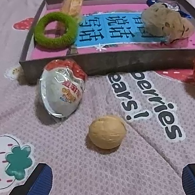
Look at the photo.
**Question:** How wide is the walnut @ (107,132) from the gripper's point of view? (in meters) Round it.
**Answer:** 0.03 m

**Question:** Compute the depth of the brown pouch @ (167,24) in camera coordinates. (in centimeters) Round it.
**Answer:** 26 cm

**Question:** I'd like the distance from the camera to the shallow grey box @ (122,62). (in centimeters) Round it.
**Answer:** 25 cm

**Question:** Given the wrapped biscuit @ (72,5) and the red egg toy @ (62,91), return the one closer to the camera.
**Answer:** The red egg toy

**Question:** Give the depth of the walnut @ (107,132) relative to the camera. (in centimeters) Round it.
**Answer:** 17 cm

